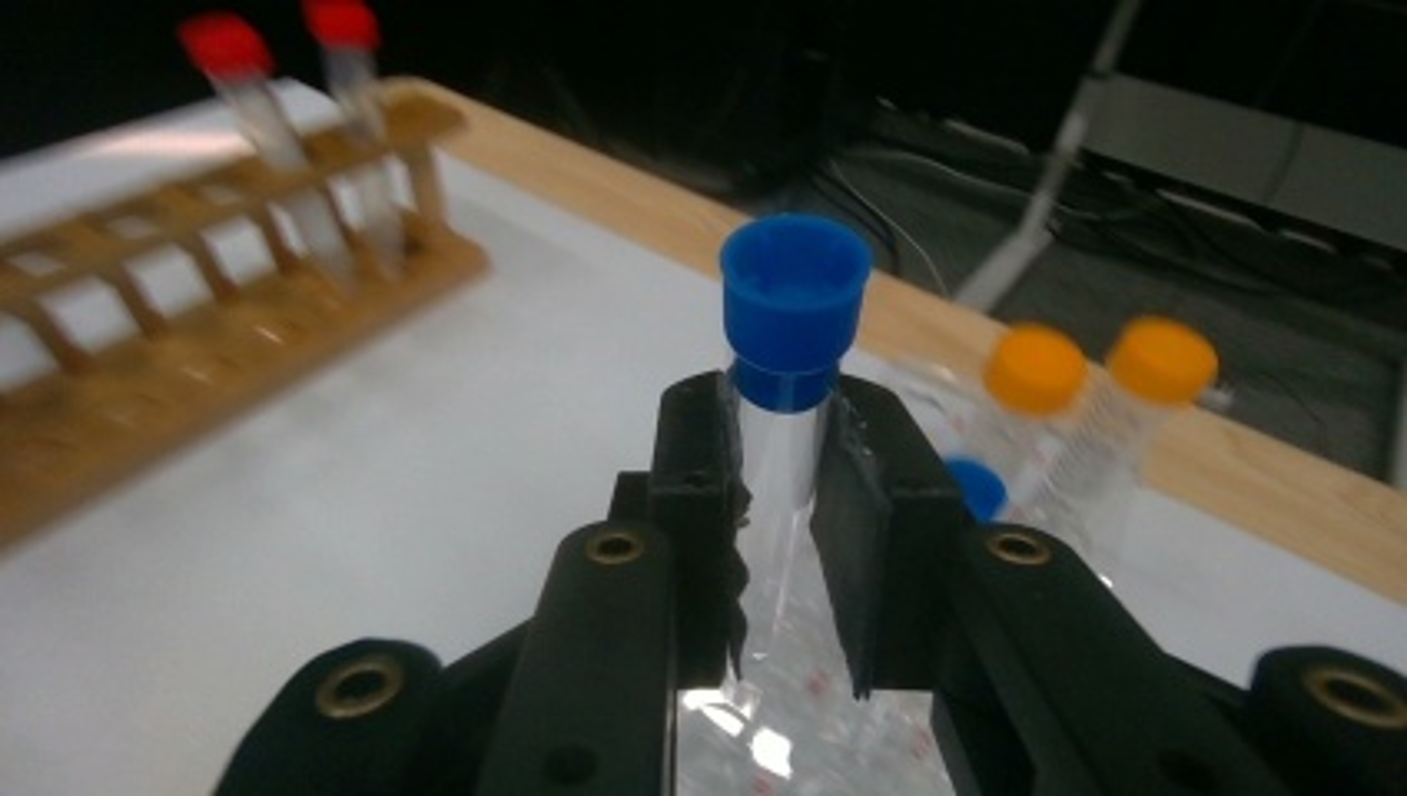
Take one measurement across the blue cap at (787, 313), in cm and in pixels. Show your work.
Actual size ≈ 1.3 cm
Opposite edges: (725, 313), (857, 313)
Size in pixels = 857 − 725 = 132 px
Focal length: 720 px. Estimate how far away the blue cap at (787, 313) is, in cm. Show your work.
Distance from the camera = focal length × actual size ÷ size in pixels = 720 × 1.3 ÷ 132 = 7.1 cm
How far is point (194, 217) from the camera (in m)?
0.246
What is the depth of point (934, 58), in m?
1.925
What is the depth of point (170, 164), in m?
0.434
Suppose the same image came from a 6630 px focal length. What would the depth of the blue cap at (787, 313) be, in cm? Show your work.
Distance from the camera = focal length × actual size ÷ size in pixels = 6630 × 1.3 ÷ 132 = 65.3 cm
